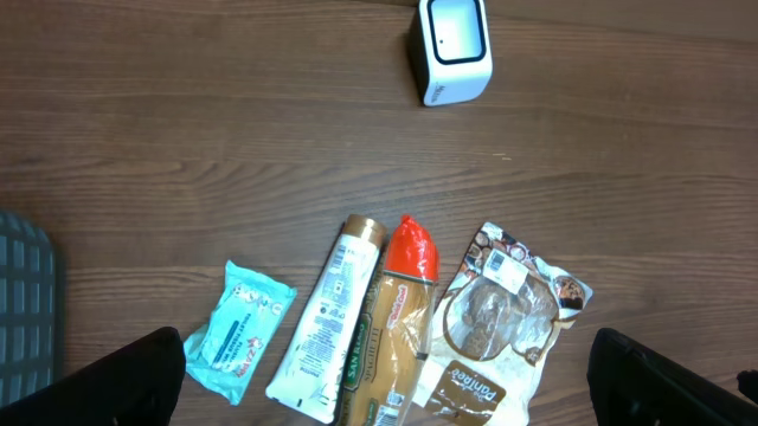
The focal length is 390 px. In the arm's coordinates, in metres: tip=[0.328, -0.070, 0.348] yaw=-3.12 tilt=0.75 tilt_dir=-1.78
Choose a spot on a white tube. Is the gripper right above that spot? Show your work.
White tube: at (329, 331)
Going straight down, the gripper lands at: (313, 327)
Gap right in the image ≈ 0.017 m
Gap up in the image ≈ -0.005 m
Image right, in the arm's axes = (cos(yaw), sin(yaw)) = (cos(-3.12), sin(-3.12)) = (-1.000, -0.022)
Image up, in the arm's axes = (-sin(yaw), cos(yaw)) = (0.022, -1.000)
Move = gap right · image right + gap up · image up = 0.017 · (-1.000, -0.022) + (-0.005) · (0.022, -1.000) = (-0.017, 0.005) m
Target = tip + move = (0.328, -0.070) + (-0.017, 0.005) = (0.311, -0.065) m
Distance to move = √((-0.017)² + 0.005²) = 0.018 m
Lined up (within 0.02 m)? 0.018 < 0.02, so yes
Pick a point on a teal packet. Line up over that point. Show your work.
Teal packet: at (241, 331)
Going straight down, the gripper lands at: (313, 327)
Gap right in the image ≈ -0.072 m
Gap up in the image ≈ -0.005 m
Image right, in the arm's axes = (cos(yaw), sin(yaw)) = (cos(-3.12), sin(-3.12)) = (-1.000, -0.022)
Image up, in the arm's axes = (-sin(yaw), cos(yaw)) = (0.022, -1.000)
Move = gap right · image right + gap up · image up = -0.072 · (-1.000, -0.022) + (-0.005) · (0.022, -1.000) = (0.072, 0.007) m
Target = tip + move = (0.328, -0.070) + (0.072, 0.007) = (0.400, -0.063) m
Distance to move = √(0.072² + 0.007²) = 0.072 m
Lined up to begin with (within 0.02 m)? 0.072 ≥ 0.02, so no
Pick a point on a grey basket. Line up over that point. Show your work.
Grey basket: at (24, 309)
Going straight down, the gripper lands at: (313, 327)
Gap right in the image ≈ -0.237 m
Gap up in the image ≈ 0.012 m
Image right, in the arm's axes = (cos(yaw), sin(yaw)) = (cos(-3.12), sin(-3.12)) = (-1.000, -0.022)
Image up, in the arm's axes = (-sin(yaw), cos(yaw)) = (0.022, -1.000)
Move = gap right · image right + gap up · image up = -0.237 · (-1.000, -0.022) + 0.012 · (0.022, -1.000) = (0.237, -0.007) m
Target = tip + move = (0.328, -0.070) + (0.237, -0.007) = (0.565, -0.077) m
Distance to move = √(0.237² + (-0.007)²) = 0.237 m
Lined up to begin with (within 0.02 m)? 0.237 ≥ 0.02, so no
